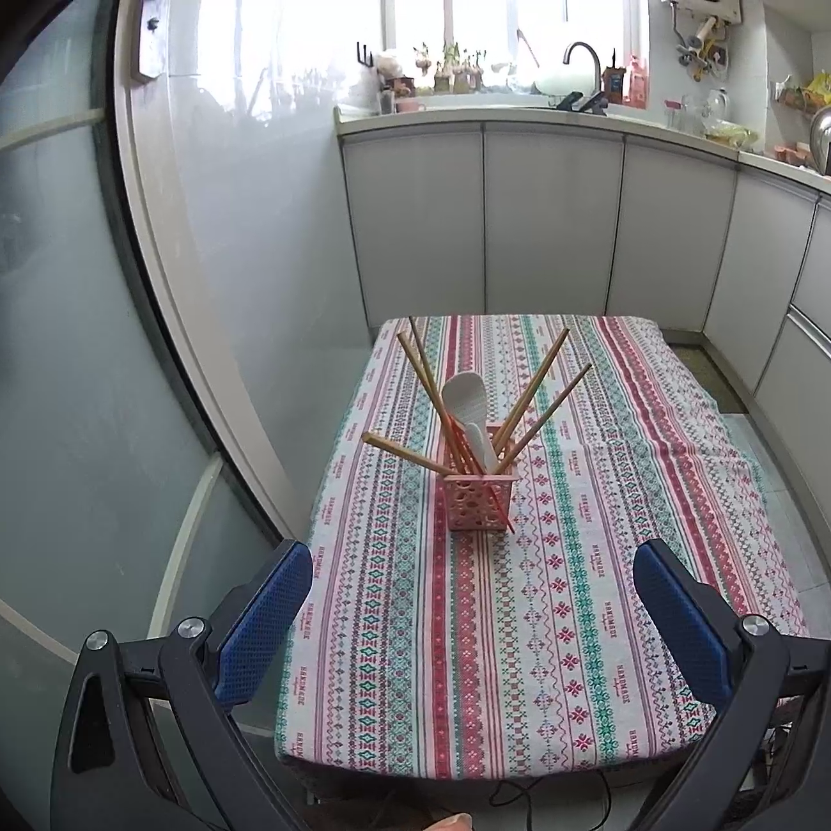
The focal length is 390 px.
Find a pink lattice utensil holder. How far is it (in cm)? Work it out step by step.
Location: (471, 509)
Edges: (446, 503), (510, 497)
Apparent size = sqrt((510 - 446)^2 + (503 - 497)^2) = 64 px
True size ≈ 6.9 cm
Distance = focal length * true size / apparent size = 390 * 6.9 / 64 = 42.0 cm
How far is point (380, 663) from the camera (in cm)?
32.6
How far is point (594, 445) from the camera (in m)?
0.534
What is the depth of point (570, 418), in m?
0.588
